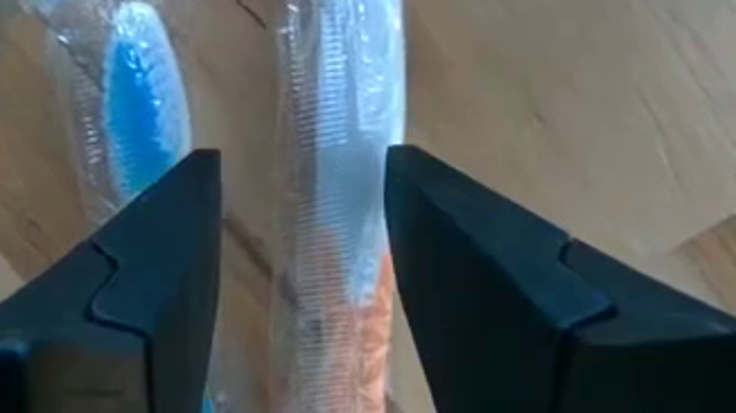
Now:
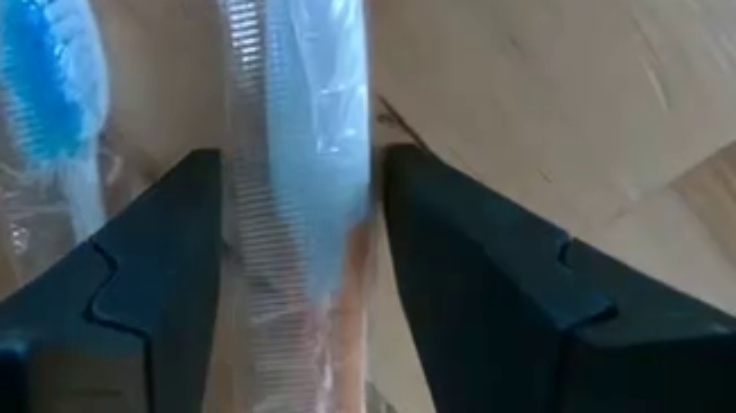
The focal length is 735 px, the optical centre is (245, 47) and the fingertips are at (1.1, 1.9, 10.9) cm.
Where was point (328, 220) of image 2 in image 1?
[363, 247]
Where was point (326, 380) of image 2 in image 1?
[354, 391]
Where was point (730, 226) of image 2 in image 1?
[733, 288]
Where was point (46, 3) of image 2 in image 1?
[148, 69]
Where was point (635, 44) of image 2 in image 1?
[645, 121]
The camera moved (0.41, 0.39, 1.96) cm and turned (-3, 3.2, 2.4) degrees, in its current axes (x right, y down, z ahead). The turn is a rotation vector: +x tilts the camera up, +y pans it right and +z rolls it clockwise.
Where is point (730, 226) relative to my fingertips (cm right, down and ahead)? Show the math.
In image 1: (733, 288)
Lens distortion: small
Without the rotation = (733, 288) rotated by (3, -3.2, -2.4) degrees = (678, 220)
Disparity in x = 678 − 730 = -52 px
Pixels from centre = 678 − 245 = 433 px
Depth = (focal length × move right − pixels from centre × move ahead) ÷ disparity = (735 × 0.41 − 433 × 1.96) ÷ (-52) = (301.35 − 848.68) ÷ (-52) = -547.33 ÷ (-52) = 10.5 cm
Right of the camera = (x − centre x) × depth ÷ focal length = (730 − 245) × 10.5 ÷ 735 = 6.9 cm
Down from the camera = (y − centre y) × depth ÷ focal length = (226 − 47) × 10.5 ÷ 735 = 2.6 cm
Offset = (right, down, depth) − fingertips = (6.9, 2.6, 10.5) − (1.1, 1.9, 10.9) = (5.8, 0.7, -0.4) cm
Between the fingers? no
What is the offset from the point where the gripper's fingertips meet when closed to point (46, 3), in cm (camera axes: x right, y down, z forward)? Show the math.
In image 1: (148, 69)
Lens distortion: small
Without the rotation = (148, 69) rotated by (3, -3.2, -2.4) degrees = (106, 35)
Disparity in x = 106 − 46 = 60 px
Pixels from centre = 106 − 245 = -139 px
Depth = (focal length × move right − pixels from centre × move ahead) ÷ disparity = (735 × 0.41 − (-139) × 1.96) ÷ 60 = (301.35 − (-272.44)) ÷ 60 = 573.79 ÷ 60 = 9.6 cm
Right of the camera = (x − centre x) × depth ÷ focal length = (46 − 245) × 9.6 ÷ 735 = -2.6 cm
Down from the camera = (y − centre y) × depth ÷ focal length = (3 − 47) × 9.6 ÷ 735 = -0.6 cm
Offset = (right, down, depth) − fingertips = (-2.6, -0.6, 9.6) − (1.1, 1.9, 10.9) = (-3.7, -2.5, -1.3) cm
Between the fingers? no
